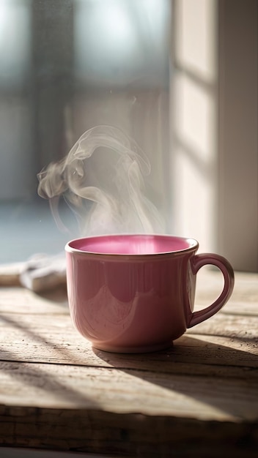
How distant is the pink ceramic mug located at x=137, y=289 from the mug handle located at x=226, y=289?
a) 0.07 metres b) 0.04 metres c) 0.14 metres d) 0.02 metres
a)
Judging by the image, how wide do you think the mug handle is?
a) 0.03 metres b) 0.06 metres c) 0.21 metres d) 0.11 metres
a)
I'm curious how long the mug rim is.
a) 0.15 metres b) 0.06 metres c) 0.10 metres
c)
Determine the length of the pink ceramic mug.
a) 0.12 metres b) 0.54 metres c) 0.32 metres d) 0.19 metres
a)
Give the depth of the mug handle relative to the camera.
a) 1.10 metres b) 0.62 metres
b)
